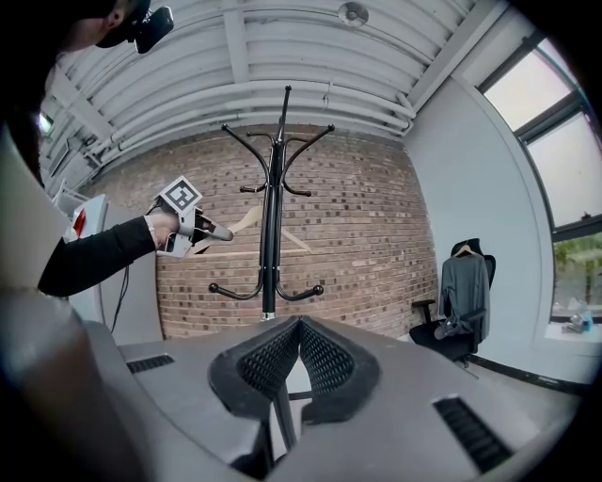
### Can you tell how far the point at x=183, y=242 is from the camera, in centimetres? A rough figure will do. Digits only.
25

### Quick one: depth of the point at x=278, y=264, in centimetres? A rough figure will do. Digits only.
36

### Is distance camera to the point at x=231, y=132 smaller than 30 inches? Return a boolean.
true

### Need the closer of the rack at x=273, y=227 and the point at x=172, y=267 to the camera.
rack at x=273, y=227

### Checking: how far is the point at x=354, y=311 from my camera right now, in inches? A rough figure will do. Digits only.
40

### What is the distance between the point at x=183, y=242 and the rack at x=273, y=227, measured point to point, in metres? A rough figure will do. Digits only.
0.22

